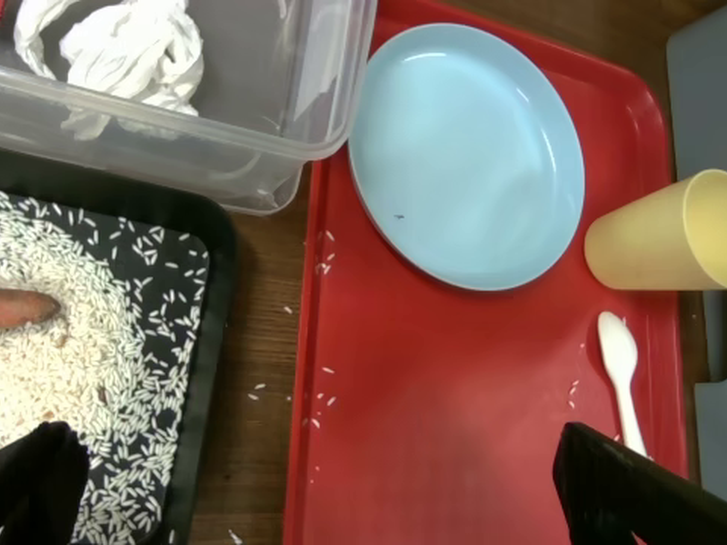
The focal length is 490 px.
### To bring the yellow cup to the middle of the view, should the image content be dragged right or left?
left

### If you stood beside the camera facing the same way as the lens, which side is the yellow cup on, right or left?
right

